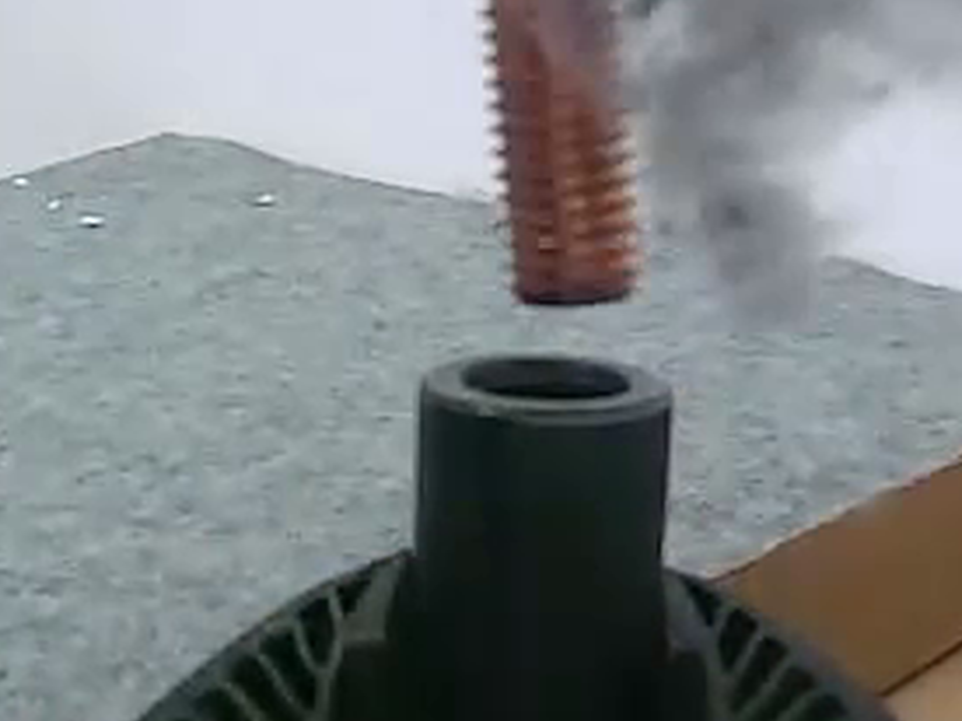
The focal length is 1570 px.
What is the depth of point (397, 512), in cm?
38.8
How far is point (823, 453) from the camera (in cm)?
42.0
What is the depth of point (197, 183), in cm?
66.9
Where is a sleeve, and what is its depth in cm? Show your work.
Position in the image: (543, 558)
Edge pixels: (400, 617), (666, 621)
Size in pixels = √((666 - 400)² + (621 - 617)²) = 266 px
Actual size ≈ 2.0 cm
Distance from the camera = focal length × actual size / size in pixels = 1570 × 2.0 / 266 = 11.8 cm
